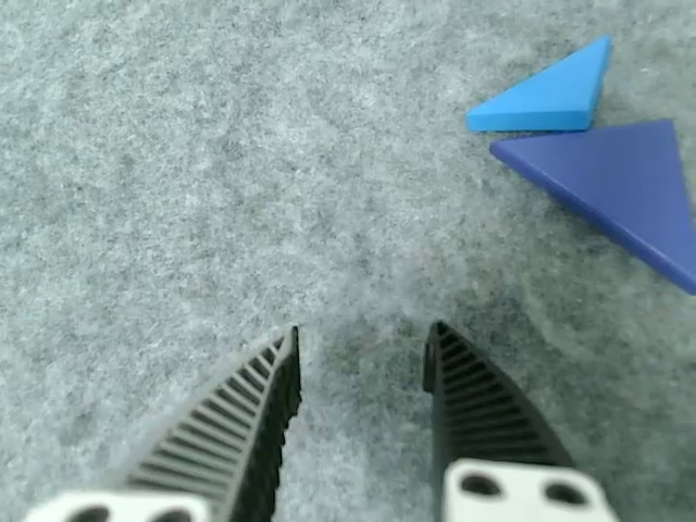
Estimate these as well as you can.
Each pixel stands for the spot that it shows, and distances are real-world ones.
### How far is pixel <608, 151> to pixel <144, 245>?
Around 14.4 centimetres

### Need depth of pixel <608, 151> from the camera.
Around 13.6 centimetres

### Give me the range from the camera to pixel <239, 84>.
Around 16.6 centimetres

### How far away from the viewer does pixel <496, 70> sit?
Around 15.4 centimetres

